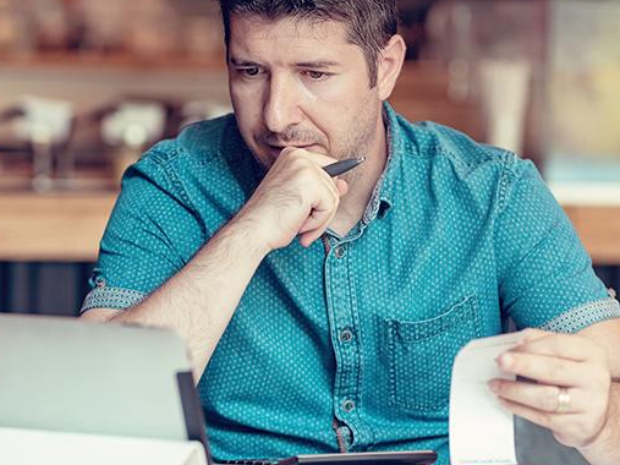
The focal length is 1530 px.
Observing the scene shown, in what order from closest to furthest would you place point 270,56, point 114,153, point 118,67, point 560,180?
1. point 270,56
2. point 560,180
3. point 114,153
4. point 118,67

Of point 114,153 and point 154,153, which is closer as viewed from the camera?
point 154,153

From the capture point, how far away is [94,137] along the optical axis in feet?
17.9

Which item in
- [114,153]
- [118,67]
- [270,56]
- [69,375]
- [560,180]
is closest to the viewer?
[69,375]

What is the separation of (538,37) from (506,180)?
1681 millimetres

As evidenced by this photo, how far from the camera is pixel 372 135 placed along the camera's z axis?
2.01 metres

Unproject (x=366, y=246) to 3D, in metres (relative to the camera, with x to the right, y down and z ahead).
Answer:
(0.07, 0.02, 1.97)

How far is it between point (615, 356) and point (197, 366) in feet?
1.63

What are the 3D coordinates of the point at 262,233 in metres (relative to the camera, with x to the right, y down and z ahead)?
(-0.06, 0.00, 1.77)

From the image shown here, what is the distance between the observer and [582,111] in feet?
11.8

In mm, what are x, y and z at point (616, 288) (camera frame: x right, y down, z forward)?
(721, 131, 3648)

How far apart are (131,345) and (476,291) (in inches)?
30.8

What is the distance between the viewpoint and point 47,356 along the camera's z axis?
133 centimetres

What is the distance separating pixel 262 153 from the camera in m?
1.93

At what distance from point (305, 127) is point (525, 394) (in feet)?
1.81

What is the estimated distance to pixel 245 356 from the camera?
196 centimetres

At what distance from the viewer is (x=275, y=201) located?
5.87 ft

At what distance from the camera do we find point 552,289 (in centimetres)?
195

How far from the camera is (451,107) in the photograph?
175 inches

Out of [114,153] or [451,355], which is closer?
[451,355]

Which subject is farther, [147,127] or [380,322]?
[147,127]

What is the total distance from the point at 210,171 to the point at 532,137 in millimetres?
1839

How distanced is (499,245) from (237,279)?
1.33 ft
